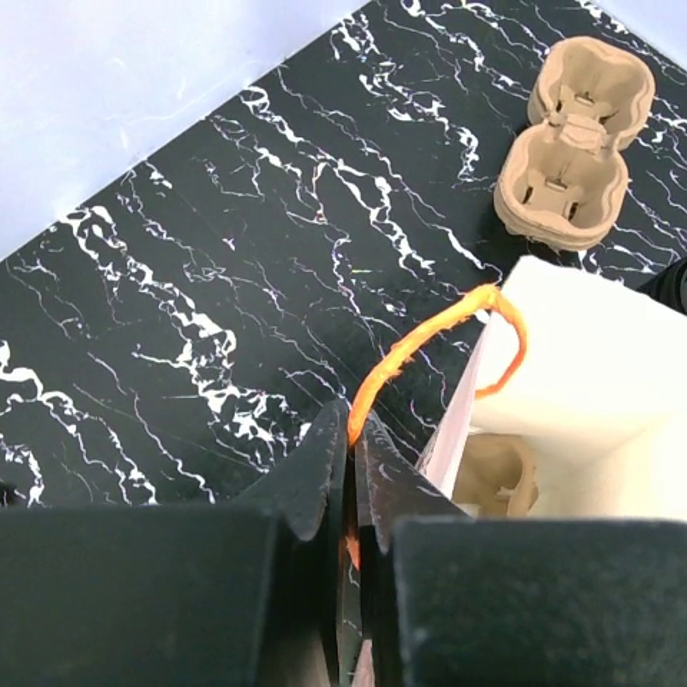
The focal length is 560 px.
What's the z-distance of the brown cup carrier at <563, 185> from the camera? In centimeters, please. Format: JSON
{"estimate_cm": 52.9}
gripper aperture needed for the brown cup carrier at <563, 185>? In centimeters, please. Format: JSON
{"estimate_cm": 8.8}
